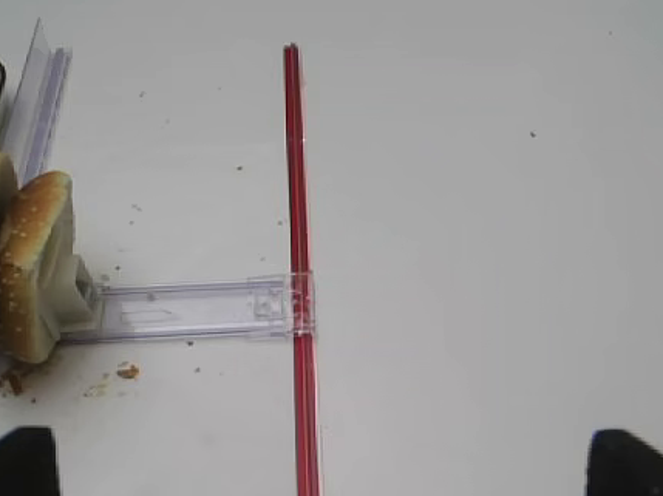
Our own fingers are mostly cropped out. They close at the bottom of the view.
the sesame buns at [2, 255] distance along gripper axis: 8 in
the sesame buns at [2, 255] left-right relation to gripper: Left
